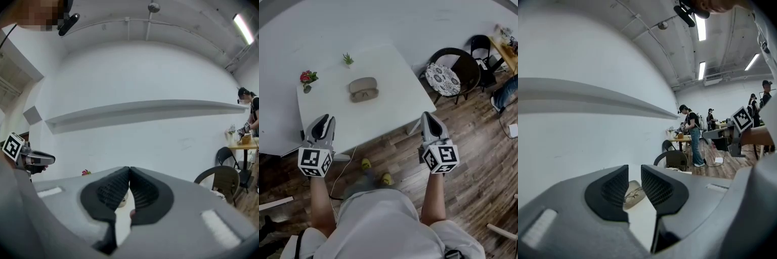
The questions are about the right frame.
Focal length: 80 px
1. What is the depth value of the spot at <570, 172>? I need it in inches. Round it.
12 inches
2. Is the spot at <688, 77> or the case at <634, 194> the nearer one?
the case at <634, 194>
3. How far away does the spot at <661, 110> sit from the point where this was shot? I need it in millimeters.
1806 millimeters
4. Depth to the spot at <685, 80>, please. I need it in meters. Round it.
3.54 meters
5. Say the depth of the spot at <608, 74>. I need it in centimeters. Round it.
51 centimeters
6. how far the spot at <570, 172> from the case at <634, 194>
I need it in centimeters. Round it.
45 centimeters
